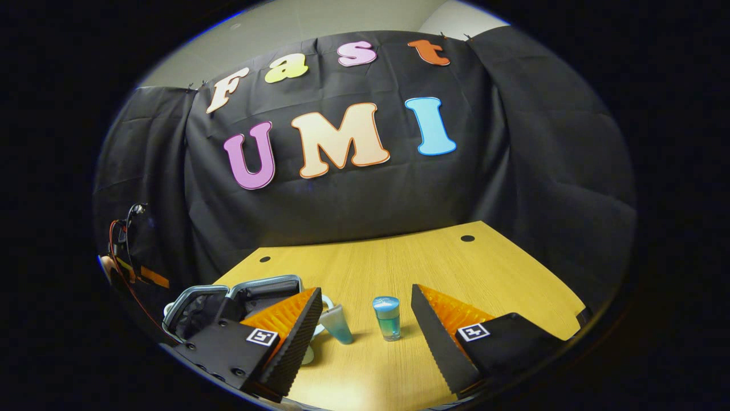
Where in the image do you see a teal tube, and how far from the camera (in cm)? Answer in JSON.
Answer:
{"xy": [337, 327], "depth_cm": 25.8}

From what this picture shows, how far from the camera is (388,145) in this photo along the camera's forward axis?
68.6 cm

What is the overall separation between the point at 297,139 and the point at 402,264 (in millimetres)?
680

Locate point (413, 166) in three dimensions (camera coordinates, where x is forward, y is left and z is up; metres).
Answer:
(0.703, -0.200, 0.213)

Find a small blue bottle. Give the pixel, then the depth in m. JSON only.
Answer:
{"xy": [387, 317], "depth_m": 0.246}

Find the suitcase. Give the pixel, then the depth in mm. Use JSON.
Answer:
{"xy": [239, 297], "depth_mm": 382}

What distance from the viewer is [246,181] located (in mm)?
703

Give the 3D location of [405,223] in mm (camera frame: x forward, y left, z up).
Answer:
(773, -177, -54)

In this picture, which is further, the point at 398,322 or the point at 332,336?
the point at 332,336

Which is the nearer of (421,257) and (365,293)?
(365,293)

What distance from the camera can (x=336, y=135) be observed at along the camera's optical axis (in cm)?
67.4

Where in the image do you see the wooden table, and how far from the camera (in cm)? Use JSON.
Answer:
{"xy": [399, 263], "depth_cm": 57.9}

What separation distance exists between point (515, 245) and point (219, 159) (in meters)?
1.38

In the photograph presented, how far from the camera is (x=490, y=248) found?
20.62 inches

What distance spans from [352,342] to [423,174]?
2.296 feet

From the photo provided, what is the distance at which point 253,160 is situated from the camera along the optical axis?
68.3 centimetres

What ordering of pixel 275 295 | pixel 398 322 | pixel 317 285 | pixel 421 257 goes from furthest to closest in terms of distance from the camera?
pixel 421 257 → pixel 317 285 → pixel 275 295 → pixel 398 322

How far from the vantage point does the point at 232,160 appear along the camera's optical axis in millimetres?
672

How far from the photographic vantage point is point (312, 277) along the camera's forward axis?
0.56 m

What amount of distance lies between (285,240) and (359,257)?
0.39 meters

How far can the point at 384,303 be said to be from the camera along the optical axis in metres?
0.25
